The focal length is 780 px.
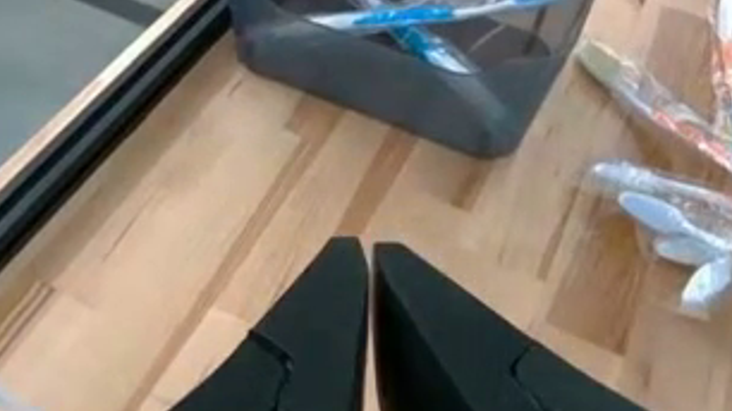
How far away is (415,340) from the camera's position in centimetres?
8.2

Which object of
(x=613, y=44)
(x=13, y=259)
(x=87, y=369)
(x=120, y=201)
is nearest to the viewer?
(x=87, y=369)

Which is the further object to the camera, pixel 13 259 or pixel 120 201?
pixel 120 201

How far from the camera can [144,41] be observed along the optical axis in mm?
450

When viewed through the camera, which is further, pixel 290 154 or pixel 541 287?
pixel 290 154

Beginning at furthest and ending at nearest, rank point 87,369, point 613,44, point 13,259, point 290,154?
point 613,44, point 290,154, point 13,259, point 87,369

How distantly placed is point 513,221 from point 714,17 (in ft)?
0.830

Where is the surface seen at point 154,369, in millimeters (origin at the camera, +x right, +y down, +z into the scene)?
(-93, 71, 337)

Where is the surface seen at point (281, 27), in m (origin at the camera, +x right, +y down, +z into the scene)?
(-0.047, -0.098, 0.420)

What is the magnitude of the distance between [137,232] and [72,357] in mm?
71

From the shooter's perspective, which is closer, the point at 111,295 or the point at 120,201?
the point at 111,295

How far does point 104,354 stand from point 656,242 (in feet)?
0.904

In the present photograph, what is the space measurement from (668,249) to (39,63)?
62.77 inches

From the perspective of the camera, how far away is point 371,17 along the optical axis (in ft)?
1.511

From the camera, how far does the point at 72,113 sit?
40.5 centimetres

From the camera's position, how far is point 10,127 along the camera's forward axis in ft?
5.084

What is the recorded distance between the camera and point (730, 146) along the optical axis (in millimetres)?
434

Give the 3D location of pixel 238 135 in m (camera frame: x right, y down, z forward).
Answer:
(-0.072, -0.040, 0.428)

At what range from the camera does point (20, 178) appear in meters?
0.371

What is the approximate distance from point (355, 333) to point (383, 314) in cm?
1.6

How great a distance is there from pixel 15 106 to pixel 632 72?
1.439 metres

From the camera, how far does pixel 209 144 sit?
0.420m

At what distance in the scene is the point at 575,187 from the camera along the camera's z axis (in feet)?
1.426
